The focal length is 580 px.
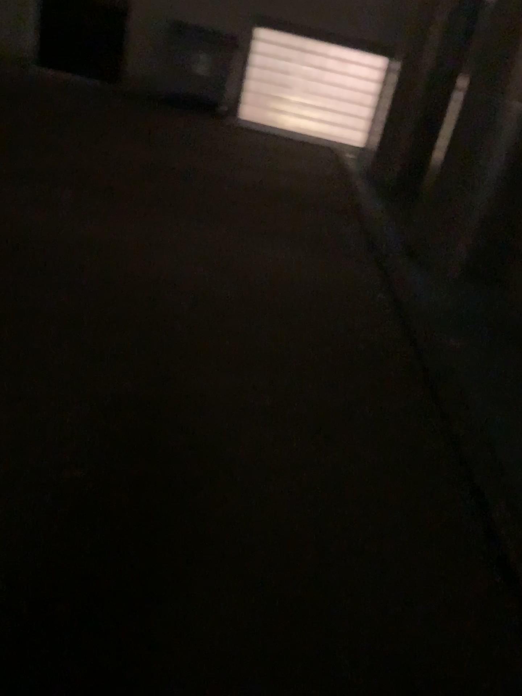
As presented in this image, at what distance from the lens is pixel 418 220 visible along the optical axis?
16.1ft

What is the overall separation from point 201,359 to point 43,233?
181 centimetres

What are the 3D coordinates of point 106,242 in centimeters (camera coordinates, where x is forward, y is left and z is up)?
(406, 107, 69)

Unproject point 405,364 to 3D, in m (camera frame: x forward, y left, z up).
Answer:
(3.19, -0.79, -0.13)

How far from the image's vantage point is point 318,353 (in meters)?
3.16

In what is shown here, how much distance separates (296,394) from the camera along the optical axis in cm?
275

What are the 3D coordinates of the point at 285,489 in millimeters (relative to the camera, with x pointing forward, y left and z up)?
(2146, -93, -547)

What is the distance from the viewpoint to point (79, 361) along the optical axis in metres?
2.67

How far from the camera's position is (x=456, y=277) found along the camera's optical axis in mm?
4617

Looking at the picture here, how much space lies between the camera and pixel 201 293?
3.60m

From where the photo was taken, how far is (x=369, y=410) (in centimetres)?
273

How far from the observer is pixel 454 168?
455 cm

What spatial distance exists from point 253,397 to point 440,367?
46.1 inches

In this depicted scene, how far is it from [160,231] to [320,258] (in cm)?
126

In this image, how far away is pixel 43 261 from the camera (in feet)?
11.8
